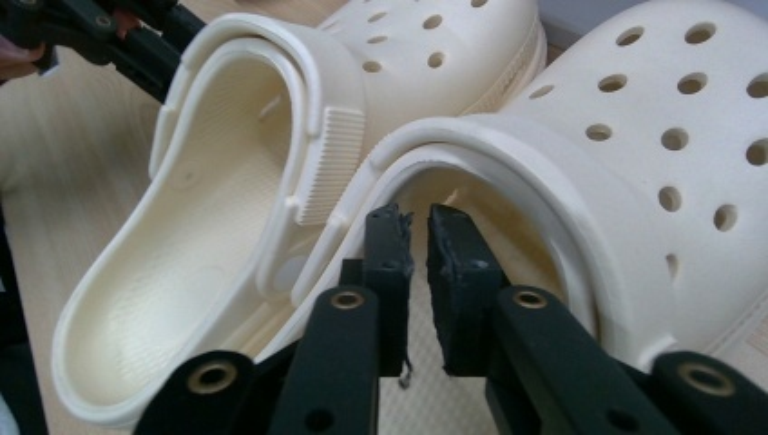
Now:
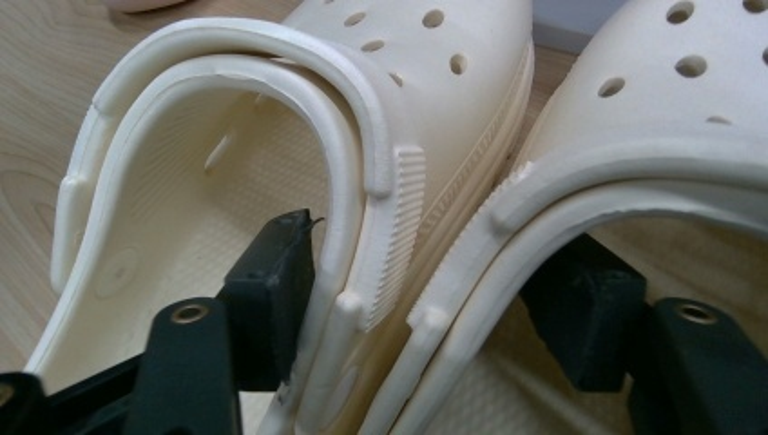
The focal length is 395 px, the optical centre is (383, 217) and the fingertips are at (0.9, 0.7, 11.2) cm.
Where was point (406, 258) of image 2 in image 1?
[343, 185]
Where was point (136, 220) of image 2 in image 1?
[203, 142]
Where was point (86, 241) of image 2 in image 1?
[170, 149]
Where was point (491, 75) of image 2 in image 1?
[465, 70]
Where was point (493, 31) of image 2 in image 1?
[477, 37]
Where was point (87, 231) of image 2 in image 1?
[172, 142]
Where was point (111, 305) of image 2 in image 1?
[182, 196]
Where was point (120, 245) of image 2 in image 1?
[190, 157]
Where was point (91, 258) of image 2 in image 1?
[171, 160]
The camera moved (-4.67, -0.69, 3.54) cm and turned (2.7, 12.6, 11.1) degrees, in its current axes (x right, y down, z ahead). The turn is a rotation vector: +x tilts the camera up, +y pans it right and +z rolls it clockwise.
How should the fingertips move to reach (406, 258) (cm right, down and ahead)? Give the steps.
In image 1: (343, 185)
Lens distortion: small
With the camera's turn undone = (343, 185) rotated by (-2.7, -12.6, -11.1) degrees = (249, 220)
Parallax in x = 249 - 406 = -157 px
Pixels from centre = 249 - 383 = -134 px
Depth = (focal length × move right - pixels from centre × move ahead) / parallax = (395 × (-4.67) - (-134) × 3.54) / (-157) = (-1844.65 - (-474.36)) / (-157) = -1370.29 / (-157) = 8.7 cm
Right of the camera = (x - centre x) × depth / focal length = (406 - 383) × 8.7 / 395 = 0.5 cm
Down from the camera = (y - centre y) × depth / focal length = (258 - 217) × 8.7 / 395 = 0.9 cm
Offset = (right, down, depth) - fingertips = (0.5, 0.9, 8.7) - (0.9, 0.7, 11.2) = (-0.4, 0.2, -2.5) cm
Between the fingers? yes
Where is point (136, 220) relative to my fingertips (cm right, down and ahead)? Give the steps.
In image 1: (203, 142)
Lens distortion: small
With the camera's turn undone = (203, 142) rotated by (-2.7, -12.6, -11.1) degrees = (75, 202)
Parallax in x = 75 - 136 = -61 px
Pixels from centre = 75 - 383 = -308 px
Depth = (focal length × move right - pixels from centre × move ahead) / parallax = (395 × (-4.67) - (-308) × 3.54) / (-61) = (-1844.65 - (-1090.32)) / (-61) = -754.33 / (-61) = 12.4 cm
Right of the camera = (x - centre x) × depth / focal length = (136 - 383) × 12.4 / 395 = -7.8 cm
Down from the camera = (y - centre y) × depth / focal length = (220 - 217) × 12.4 / 395 = 0.1 cm
Offset = (right, down, depth) - fingertips = (-7.8, 0.1, 12.4) - (0.9, 0.7, 11.2) = (-8.7, -0.6, 1.2) cm
Between the fingers? no
